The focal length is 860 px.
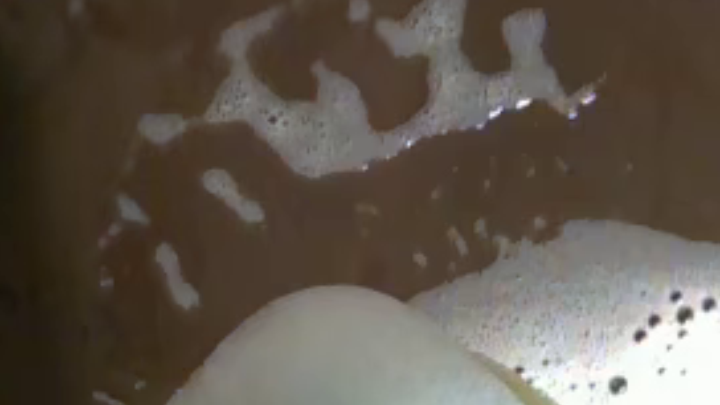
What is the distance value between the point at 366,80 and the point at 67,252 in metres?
0.059

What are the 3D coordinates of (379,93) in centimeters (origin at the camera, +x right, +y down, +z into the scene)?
(0.3, -1.8, 15.0)

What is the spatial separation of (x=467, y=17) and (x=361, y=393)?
3.29 inches

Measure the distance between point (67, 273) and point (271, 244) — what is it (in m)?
0.036

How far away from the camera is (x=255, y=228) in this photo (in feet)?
0.498

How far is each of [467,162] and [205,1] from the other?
5.2cm

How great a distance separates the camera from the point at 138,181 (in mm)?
148

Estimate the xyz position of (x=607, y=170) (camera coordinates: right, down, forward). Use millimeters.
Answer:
(45, -5, 158)

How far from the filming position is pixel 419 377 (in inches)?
3.47

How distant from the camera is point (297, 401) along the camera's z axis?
8.5 centimetres

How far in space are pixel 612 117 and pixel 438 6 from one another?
0.037m

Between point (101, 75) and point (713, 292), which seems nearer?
point (101, 75)

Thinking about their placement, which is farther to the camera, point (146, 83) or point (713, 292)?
point (713, 292)

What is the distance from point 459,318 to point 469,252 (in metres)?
0.013

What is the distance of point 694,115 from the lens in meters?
0.159

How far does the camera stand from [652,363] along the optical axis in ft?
0.548

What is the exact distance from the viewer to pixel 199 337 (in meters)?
0.154

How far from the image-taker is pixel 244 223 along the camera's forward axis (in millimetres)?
151

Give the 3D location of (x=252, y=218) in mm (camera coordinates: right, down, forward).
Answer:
(-19, 3, 151)

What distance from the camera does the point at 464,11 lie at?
0.150m
